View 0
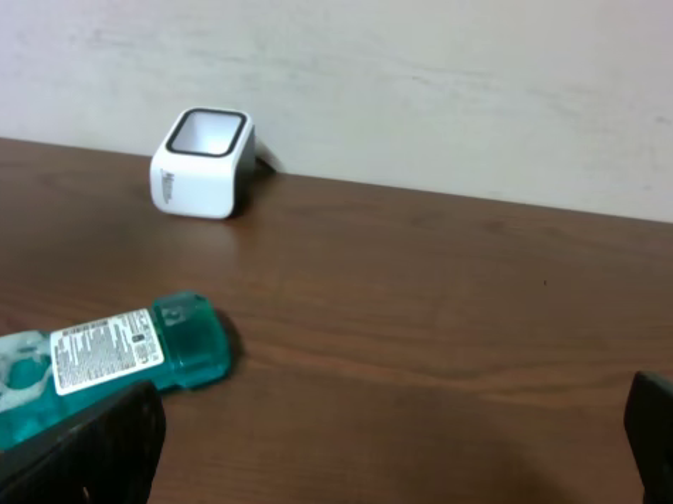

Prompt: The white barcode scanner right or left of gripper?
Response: Left.

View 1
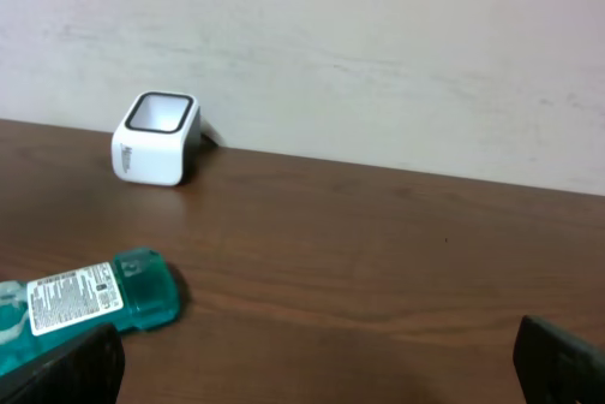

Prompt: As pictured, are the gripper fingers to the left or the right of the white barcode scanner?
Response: Right.

